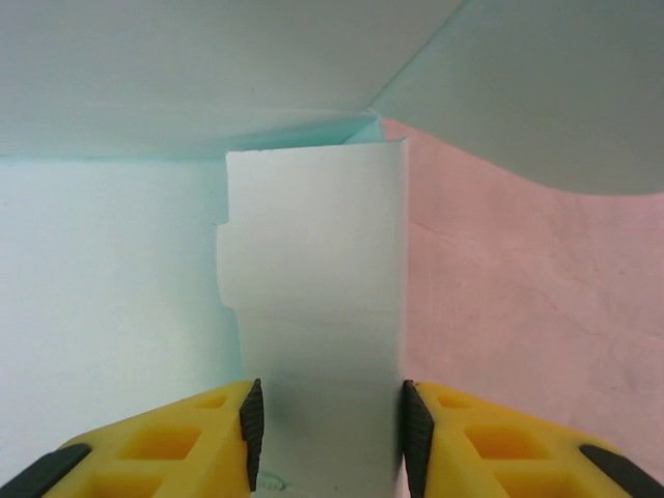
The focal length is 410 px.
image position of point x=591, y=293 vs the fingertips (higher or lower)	higher
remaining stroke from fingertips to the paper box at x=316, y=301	0.5 in
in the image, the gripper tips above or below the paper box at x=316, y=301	below
